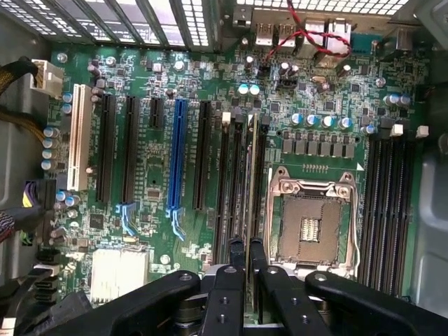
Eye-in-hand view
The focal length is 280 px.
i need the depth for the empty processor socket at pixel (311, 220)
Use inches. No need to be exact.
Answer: 9
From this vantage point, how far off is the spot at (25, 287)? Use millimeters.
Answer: 210
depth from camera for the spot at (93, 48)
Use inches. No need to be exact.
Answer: 9
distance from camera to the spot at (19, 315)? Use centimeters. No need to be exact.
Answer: 20
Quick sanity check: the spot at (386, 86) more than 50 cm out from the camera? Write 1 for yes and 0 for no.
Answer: 0
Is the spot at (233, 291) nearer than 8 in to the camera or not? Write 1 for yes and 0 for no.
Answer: 1
